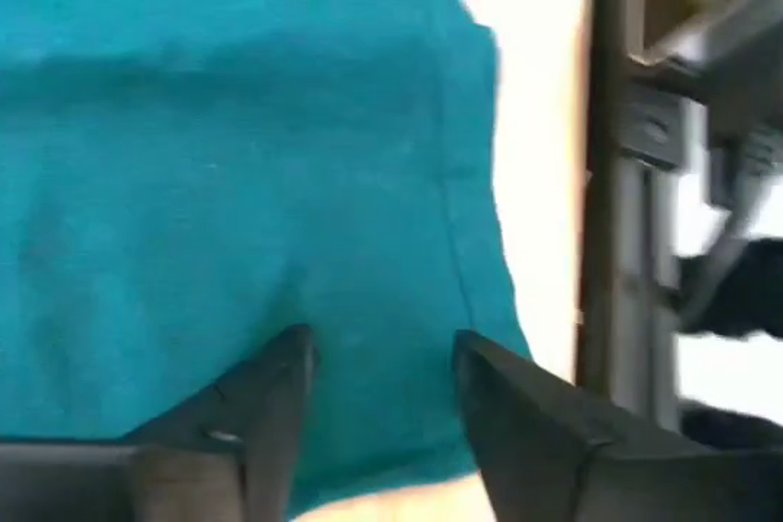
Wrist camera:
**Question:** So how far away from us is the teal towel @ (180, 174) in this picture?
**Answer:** 0.100 m

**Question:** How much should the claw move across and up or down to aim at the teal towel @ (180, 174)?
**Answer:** 0.043 m left, then 0.040 m up

